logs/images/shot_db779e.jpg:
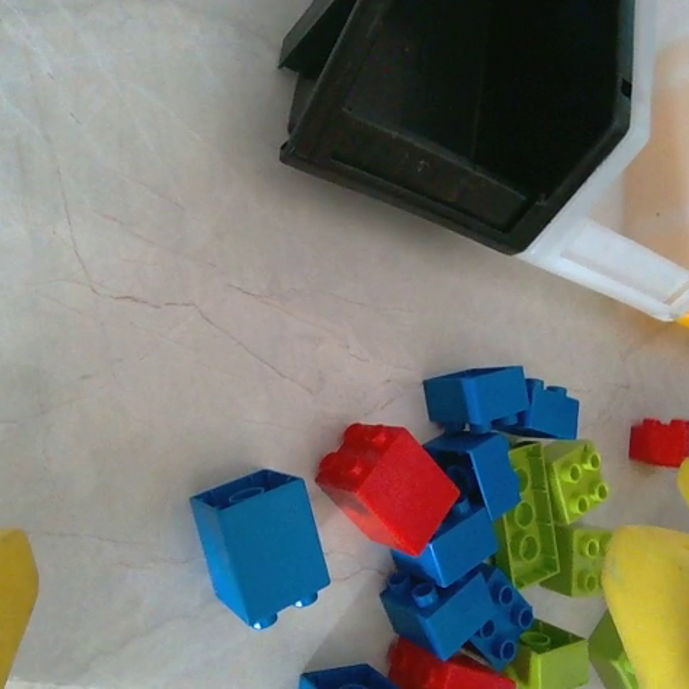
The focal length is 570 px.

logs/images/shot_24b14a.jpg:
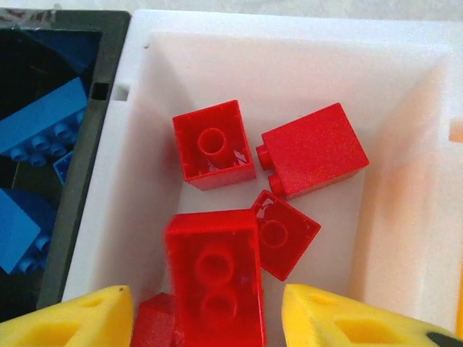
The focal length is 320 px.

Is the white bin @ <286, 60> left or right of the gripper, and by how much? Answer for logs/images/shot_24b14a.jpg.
0.03 m right.
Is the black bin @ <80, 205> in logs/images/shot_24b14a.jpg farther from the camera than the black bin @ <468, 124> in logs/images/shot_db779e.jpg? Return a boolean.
False
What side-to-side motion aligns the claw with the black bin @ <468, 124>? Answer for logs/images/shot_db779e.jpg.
0.08 m right.
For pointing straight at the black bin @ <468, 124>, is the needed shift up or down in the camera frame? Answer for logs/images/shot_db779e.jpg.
Up.
